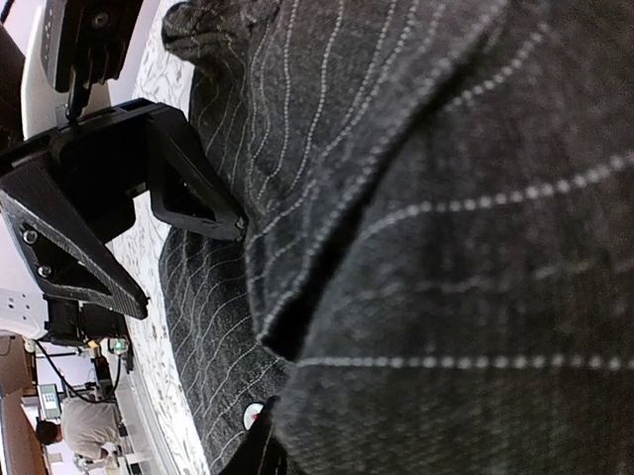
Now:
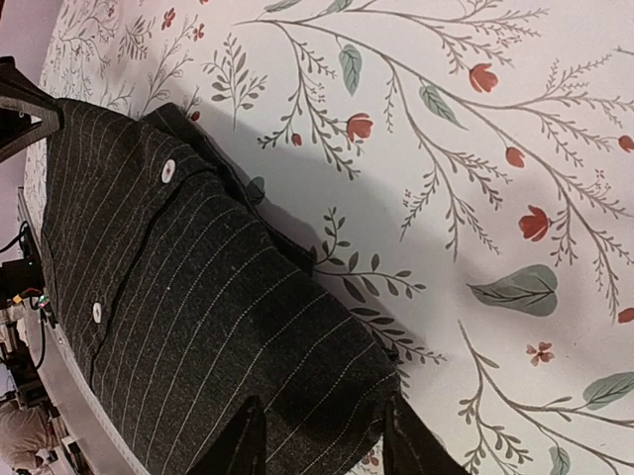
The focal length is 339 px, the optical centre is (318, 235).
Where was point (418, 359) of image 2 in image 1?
out of view
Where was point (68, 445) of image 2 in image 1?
[130, 464]
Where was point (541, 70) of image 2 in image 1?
out of view
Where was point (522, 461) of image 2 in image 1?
out of view
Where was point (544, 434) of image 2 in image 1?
out of view
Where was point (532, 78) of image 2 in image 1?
out of view
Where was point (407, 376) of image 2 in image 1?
out of view
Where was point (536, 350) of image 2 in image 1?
out of view
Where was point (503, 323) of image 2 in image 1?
out of view
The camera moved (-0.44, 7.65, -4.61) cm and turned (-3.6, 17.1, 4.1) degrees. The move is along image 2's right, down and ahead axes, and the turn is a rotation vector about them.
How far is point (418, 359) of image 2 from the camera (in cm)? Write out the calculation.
Same point in image 1: out of view, so can't triangulate
Estimated depth ≈ 13.0 cm
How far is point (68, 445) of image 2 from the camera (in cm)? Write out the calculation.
Same point in image 1: (130, 464)
Lens distortion: too large to triangulate
Estimated depth ≈ 55.8 cm
